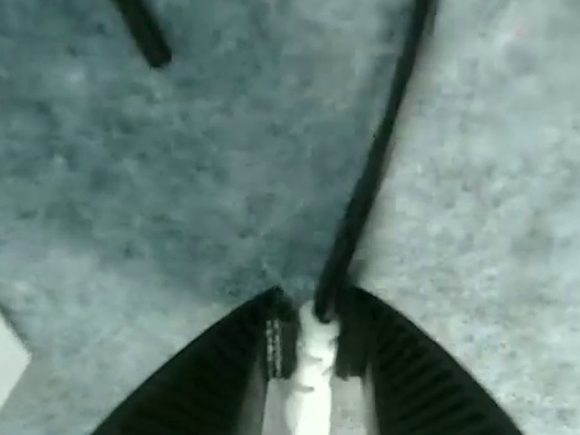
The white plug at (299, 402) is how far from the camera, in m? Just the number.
0.121
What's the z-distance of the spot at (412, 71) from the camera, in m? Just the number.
0.085
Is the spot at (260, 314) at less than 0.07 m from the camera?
no
